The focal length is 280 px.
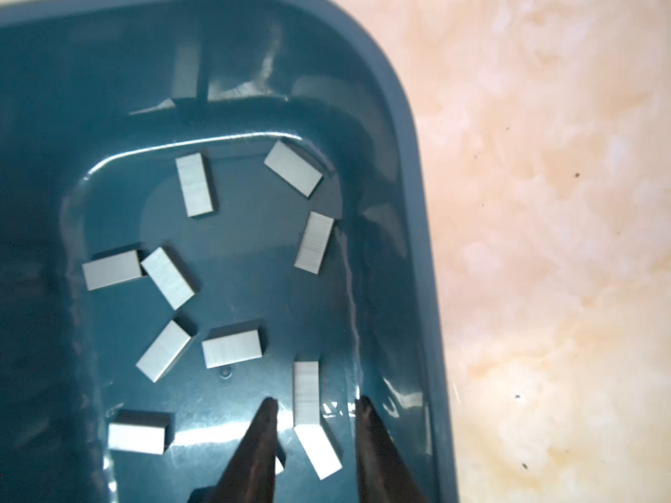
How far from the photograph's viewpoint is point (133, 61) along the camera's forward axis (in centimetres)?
8.6

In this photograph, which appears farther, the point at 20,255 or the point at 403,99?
the point at 20,255

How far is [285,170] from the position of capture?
13.0 centimetres

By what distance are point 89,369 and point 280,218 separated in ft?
0.383

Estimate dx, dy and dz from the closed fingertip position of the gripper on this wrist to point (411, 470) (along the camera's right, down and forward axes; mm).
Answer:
(33, 17, 1)

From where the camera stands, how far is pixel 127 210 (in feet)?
0.425

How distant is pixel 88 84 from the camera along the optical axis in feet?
0.296

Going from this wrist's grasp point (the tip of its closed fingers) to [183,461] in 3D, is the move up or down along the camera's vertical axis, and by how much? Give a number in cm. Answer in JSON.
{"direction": "down", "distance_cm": 4.6}

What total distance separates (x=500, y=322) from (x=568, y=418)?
0.179 ft

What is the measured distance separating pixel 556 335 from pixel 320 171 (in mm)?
136

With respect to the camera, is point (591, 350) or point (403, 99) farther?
point (591, 350)

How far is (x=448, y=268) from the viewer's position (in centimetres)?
14.1

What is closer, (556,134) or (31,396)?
(31,396)

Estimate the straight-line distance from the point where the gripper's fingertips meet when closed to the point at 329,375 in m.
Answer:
0.043

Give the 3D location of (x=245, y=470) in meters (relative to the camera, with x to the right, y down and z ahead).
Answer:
(-0.020, 0.046, 0.062)

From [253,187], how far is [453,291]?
10.8 cm

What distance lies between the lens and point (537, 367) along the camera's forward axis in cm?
14.4

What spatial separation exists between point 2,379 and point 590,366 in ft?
0.849

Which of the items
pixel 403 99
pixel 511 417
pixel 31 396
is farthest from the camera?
pixel 511 417

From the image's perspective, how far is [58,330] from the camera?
121 mm

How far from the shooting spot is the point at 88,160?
12.3 centimetres

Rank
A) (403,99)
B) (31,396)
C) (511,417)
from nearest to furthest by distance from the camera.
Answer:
1. (403,99)
2. (31,396)
3. (511,417)

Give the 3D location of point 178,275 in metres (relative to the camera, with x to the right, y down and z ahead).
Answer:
(-0.075, 0.011, 0.129)

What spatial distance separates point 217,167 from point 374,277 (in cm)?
8.8

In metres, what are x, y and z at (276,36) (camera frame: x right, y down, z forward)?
(-0.018, -0.060, 0.083)

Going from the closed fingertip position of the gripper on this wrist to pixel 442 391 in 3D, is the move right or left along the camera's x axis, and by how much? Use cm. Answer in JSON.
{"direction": "right", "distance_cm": 3.6}

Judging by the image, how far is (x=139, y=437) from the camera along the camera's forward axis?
0.419 ft
